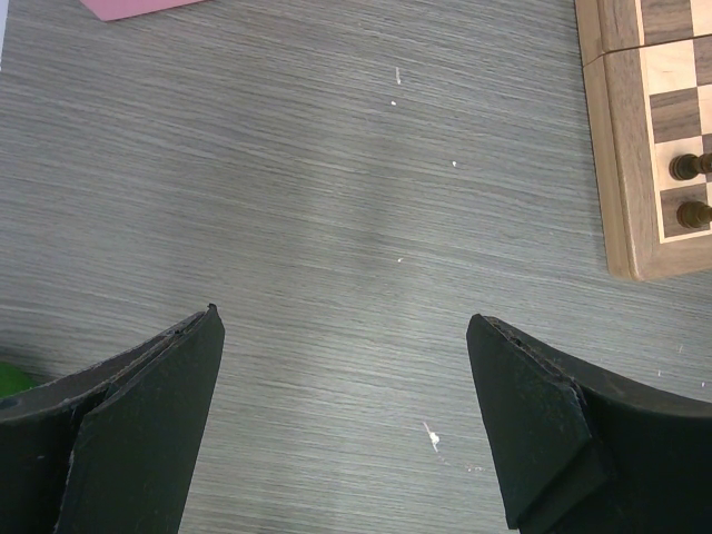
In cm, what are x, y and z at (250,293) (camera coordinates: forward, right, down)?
(28.6, -7.0, 1.6)

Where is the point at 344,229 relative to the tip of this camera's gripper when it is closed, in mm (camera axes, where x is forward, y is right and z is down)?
(137, -5, -44)

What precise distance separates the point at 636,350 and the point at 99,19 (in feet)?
1.366

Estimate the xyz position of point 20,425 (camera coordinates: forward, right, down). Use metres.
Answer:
(0.056, -0.044, 0.020)

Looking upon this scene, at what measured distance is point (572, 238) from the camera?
295 mm

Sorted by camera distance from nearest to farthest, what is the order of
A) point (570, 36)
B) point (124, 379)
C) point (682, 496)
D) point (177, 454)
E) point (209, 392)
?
point (682, 496)
point (124, 379)
point (177, 454)
point (209, 392)
point (570, 36)

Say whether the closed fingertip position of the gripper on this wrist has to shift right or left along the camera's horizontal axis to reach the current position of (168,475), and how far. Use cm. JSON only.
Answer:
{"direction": "left", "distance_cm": 4.2}

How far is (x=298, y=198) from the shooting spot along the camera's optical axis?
28.3cm

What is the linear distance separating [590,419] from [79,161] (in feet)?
1.009

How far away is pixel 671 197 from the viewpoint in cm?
27.1

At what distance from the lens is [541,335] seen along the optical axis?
0.299 meters

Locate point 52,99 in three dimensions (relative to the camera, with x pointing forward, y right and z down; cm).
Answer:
(26.9, -19.0, -10.6)

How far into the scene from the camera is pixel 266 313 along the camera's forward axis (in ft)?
0.945

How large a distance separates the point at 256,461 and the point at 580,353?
0.773 ft

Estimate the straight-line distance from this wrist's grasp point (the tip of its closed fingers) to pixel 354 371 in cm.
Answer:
15.4

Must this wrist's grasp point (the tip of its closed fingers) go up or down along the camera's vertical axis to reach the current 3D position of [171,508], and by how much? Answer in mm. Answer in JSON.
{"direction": "down", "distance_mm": 40}

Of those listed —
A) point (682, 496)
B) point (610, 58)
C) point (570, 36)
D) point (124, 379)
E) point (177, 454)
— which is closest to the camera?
point (682, 496)

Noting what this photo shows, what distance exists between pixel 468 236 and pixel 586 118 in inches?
4.40

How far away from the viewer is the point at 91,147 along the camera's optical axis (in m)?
0.273

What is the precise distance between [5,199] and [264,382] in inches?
7.90

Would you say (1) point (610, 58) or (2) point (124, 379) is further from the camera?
(1) point (610, 58)

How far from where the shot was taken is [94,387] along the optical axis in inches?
3.15

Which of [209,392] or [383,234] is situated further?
[383,234]

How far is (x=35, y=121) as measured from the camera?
0.885 feet

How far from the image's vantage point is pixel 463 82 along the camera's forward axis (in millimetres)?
283

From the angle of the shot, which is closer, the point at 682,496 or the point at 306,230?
the point at 682,496

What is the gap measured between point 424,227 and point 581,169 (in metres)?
0.114
